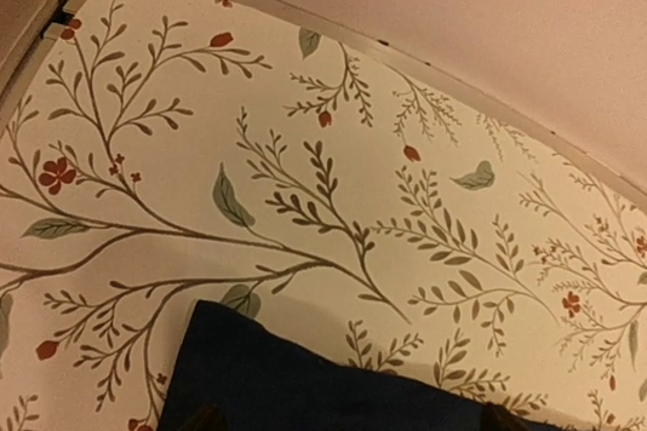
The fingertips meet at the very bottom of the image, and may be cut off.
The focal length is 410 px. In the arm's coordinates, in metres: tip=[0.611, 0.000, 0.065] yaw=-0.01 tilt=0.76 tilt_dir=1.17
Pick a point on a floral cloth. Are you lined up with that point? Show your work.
Floral cloth: pixel (332, 173)
Where the gripper would land, going straight down: (300, 388)
Error right in the picture ≈ 0.014 m
Error up in the picture ≈ 0.089 m
Picture right, in the arm's axes = (cos(yaw), sin(yaw)) = (cos(-0.01), sin(-0.01)) = (1.000, -0.010)
Picture up, in the arm's axes = (-sin(yaw), cos(yaw)) = (0.010, 1.000)
Move = error right × picture right + error up × picture up = 0.014 × (1.000, -0.010) + 0.089 × (0.010, 1.000) = (0.015, 0.089) m
Target = tip + move = (0.611, 0.000) + (0.015, 0.089) = (0.626, 0.089) m
Distance to move = √(0.015² + 0.089²) = 0.090 m
Lined up (within 0.02 m)? 0.090 ≥ 0.02, so no
